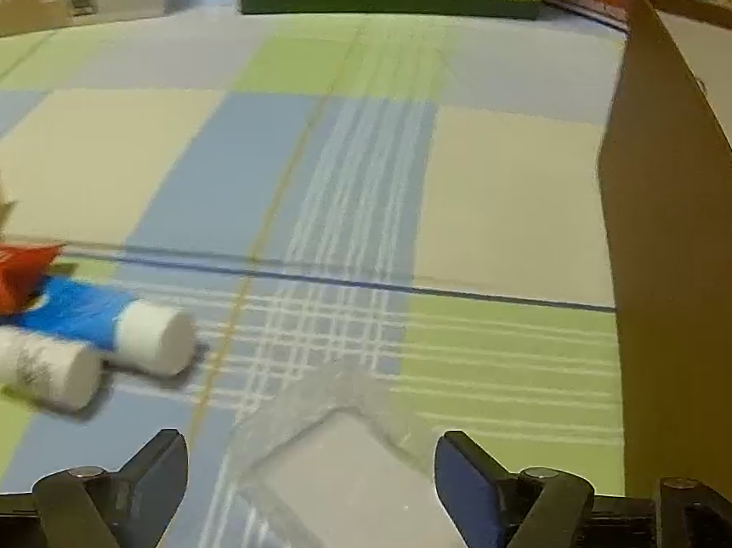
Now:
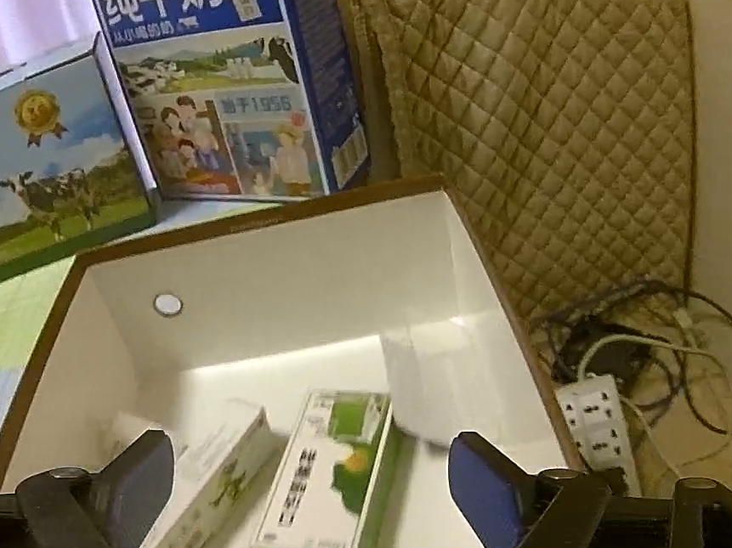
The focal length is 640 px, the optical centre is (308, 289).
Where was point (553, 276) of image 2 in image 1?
out of view
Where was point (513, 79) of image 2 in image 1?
out of view
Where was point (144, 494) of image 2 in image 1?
on the gripper
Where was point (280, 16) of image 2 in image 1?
out of view
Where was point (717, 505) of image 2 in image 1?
on the gripper
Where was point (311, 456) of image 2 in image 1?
out of view
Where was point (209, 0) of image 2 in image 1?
out of view
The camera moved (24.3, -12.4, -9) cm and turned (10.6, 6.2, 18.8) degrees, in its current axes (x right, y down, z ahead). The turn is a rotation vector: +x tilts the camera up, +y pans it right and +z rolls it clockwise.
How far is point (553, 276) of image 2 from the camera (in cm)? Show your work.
Match in image 1: out of view, so can't triangulate
Depth by eye ~ 79.2 cm
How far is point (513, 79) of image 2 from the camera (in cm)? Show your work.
Match in image 1: out of view, so can't triangulate
Depth by eye ~ 65.9 cm
